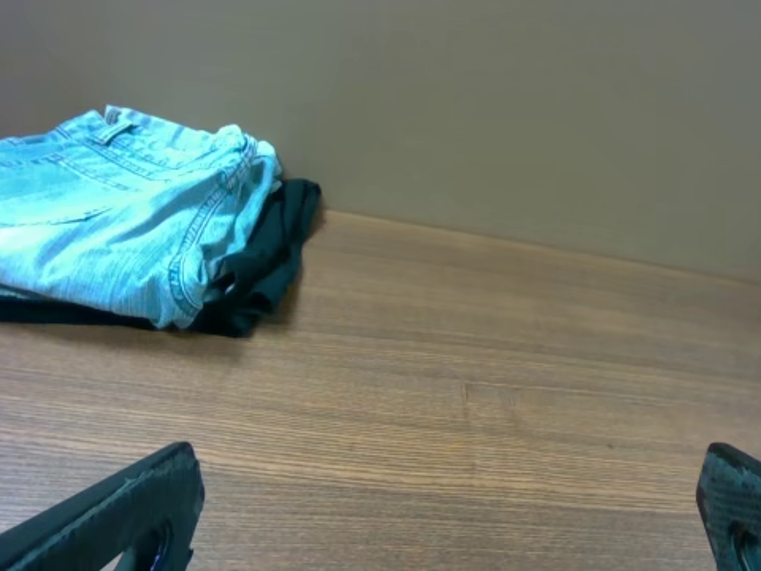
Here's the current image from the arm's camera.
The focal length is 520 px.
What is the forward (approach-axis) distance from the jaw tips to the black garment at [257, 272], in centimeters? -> Roughly 28.9 centimeters.
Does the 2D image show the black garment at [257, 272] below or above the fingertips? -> In the 2D image, the black garment at [257, 272] is above the fingertips.
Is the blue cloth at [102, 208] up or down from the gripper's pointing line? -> It's down in the gripper's frame.
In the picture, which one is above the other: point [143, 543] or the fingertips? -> The fingertips appear above point [143, 543] in the picture.
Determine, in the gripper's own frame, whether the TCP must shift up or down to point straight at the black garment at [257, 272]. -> The gripper should go down.
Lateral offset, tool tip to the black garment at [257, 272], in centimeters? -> Probably 15.2 centimeters to the left.
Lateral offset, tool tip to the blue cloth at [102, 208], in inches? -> Approximately 10.0 inches to the left.
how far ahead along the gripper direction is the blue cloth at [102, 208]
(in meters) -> Close to 0.283 meters.
